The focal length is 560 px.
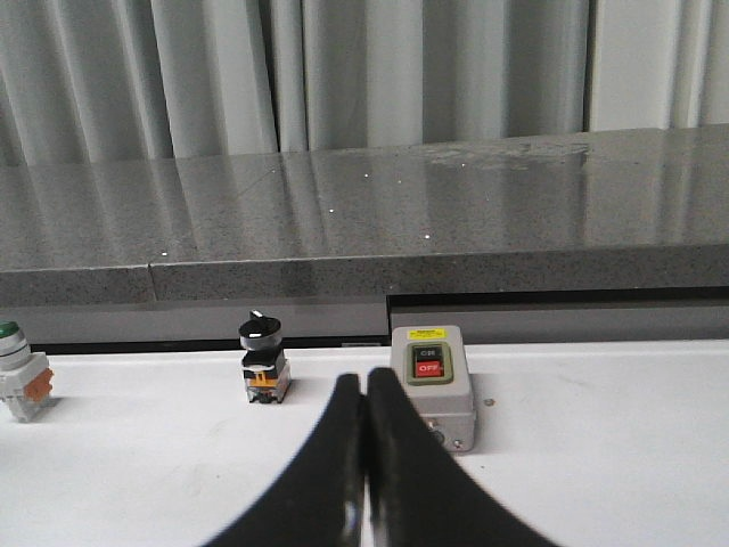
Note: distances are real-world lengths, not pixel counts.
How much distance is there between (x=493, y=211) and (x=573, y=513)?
0.35 meters

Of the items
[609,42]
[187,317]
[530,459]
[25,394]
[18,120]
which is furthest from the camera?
[18,120]

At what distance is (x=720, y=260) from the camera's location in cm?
47.5

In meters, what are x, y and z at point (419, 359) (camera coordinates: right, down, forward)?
(0.044, 0.074, 0.419)

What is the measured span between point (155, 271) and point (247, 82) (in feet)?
2.16

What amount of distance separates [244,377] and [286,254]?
0.415ft

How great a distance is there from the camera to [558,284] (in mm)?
497

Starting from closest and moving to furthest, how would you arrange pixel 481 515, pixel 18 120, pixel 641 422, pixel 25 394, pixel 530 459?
1. pixel 481 515
2. pixel 530 459
3. pixel 641 422
4. pixel 25 394
5. pixel 18 120

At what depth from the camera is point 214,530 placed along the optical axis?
353mm

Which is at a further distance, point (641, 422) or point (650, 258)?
point (650, 258)

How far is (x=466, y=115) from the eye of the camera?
45.25 inches

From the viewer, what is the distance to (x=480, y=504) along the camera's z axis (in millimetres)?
68

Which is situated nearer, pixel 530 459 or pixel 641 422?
pixel 530 459

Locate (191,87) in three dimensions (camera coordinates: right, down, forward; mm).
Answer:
(-338, -346, 1128)

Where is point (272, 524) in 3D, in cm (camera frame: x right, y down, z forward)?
(-1.0, 3.0, 6.4)

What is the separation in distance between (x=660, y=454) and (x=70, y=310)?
1.747 feet

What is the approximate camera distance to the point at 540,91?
3.590 ft

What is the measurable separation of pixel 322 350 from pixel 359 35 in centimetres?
75.8

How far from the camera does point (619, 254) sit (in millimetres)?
481

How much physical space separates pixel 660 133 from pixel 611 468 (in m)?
0.81

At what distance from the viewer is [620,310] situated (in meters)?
0.51

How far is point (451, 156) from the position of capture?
947 mm

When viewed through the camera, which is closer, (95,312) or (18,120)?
(95,312)
